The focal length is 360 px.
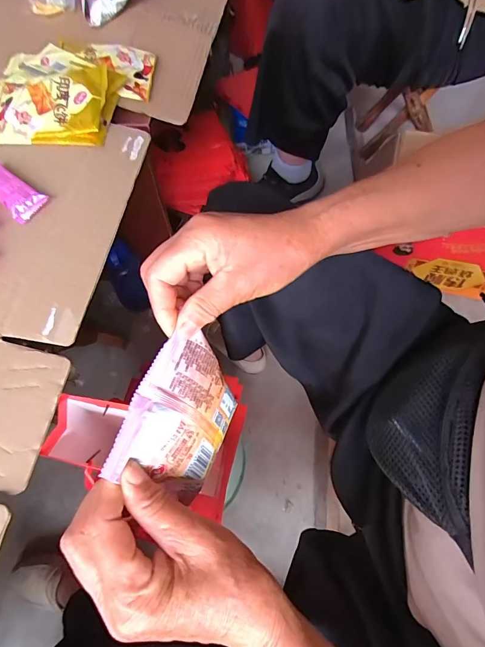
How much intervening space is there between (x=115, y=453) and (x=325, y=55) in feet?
2.222

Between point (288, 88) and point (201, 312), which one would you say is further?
point (288, 88)

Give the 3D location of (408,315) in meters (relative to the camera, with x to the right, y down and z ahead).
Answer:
(0.164, -0.006, 0.360)

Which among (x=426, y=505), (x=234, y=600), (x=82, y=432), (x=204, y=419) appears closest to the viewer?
(x=234, y=600)

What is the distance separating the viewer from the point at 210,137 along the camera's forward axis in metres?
0.892

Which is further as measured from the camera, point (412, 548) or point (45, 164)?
point (45, 164)

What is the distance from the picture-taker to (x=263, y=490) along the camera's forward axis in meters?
0.713

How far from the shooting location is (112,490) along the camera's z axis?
191mm

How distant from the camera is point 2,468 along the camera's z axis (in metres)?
0.312

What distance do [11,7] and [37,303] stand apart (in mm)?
575

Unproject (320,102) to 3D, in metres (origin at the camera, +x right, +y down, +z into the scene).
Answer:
(0.141, -0.399, 0.678)

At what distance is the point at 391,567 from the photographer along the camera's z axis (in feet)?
0.993

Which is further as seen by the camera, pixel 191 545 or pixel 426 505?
pixel 426 505

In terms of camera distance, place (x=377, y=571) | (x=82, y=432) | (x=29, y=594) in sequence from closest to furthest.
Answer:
(x=377, y=571) < (x=82, y=432) < (x=29, y=594)

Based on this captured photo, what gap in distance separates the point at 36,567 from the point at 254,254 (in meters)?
0.739

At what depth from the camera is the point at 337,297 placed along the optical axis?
0.361m

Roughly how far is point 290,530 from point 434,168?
654 mm

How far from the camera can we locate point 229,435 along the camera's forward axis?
26.91 inches

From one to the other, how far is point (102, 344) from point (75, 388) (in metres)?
0.123

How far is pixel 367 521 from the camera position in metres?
0.343

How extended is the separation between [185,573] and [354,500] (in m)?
0.245

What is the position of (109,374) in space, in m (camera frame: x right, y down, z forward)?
(-0.320, 0.124, 0.834)

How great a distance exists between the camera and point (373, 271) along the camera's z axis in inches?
13.91
